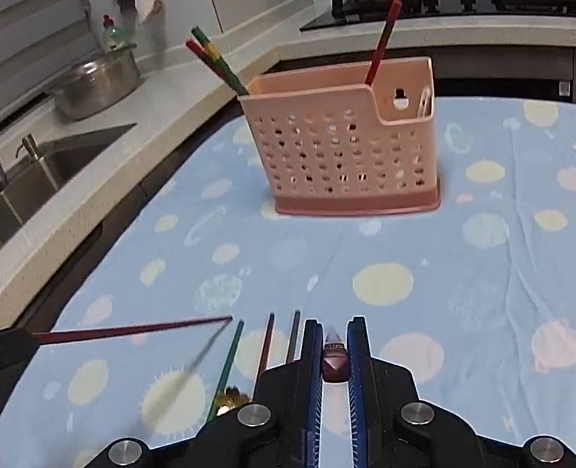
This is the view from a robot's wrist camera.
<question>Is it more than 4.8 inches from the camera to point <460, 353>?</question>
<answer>Yes.</answer>
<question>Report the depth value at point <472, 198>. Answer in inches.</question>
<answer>About 16 inches.</answer>
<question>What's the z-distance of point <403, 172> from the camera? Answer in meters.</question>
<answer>About 0.39 meters.</answer>
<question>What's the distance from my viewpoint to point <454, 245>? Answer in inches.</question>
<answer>About 14 inches.</answer>
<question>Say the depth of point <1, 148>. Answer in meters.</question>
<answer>About 0.87 meters.</answer>
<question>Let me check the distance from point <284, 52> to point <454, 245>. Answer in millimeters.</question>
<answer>About 721 millimeters.</answer>
